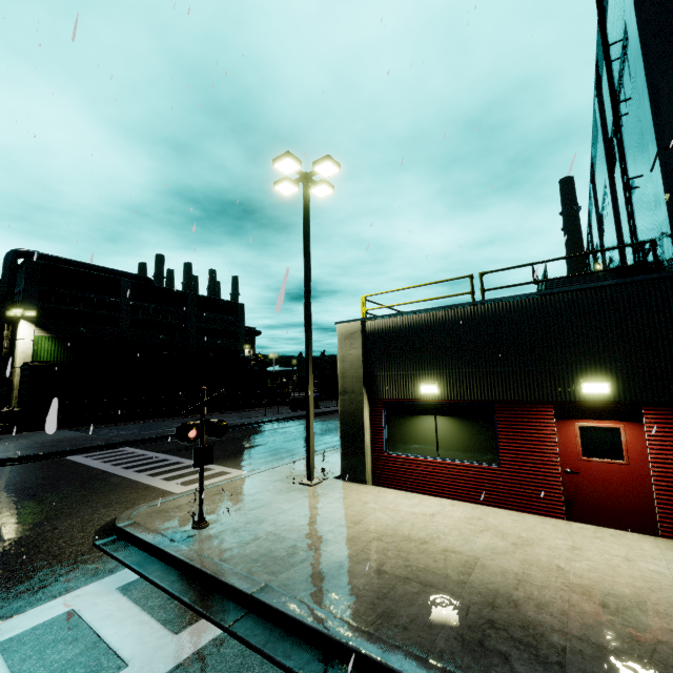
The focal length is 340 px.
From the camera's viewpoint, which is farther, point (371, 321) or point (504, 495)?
point (371, 321)

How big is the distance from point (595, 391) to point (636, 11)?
319 inches

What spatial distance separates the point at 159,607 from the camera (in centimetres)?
507

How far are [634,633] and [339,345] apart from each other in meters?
8.32

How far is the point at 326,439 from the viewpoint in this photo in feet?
63.4

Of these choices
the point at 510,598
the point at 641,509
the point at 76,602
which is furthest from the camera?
the point at 641,509

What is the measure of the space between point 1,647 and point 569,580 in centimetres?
785

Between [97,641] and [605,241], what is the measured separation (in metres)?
25.6

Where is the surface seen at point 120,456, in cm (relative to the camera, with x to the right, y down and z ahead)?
(-1023, 570, 1594)

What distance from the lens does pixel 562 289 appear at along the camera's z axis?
292 inches

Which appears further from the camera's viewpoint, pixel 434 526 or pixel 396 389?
pixel 396 389

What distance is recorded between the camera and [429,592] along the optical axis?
15.8 ft

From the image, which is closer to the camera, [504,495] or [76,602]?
[76,602]

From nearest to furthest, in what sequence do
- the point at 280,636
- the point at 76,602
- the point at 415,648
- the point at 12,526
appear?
1. the point at 415,648
2. the point at 280,636
3. the point at 76,602
4. the point at 12,526

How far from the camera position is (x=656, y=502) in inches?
253

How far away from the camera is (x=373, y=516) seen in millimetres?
7543

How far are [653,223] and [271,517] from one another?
11934mm

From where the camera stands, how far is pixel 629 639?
3.88 meters

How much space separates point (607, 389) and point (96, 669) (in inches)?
367

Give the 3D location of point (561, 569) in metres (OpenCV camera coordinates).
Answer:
(3.54, 3.68, 5.31)

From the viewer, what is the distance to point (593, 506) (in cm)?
705

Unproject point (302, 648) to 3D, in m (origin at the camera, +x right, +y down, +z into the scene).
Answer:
(-0.42, 3.83, 4.13)

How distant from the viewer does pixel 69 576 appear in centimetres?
595
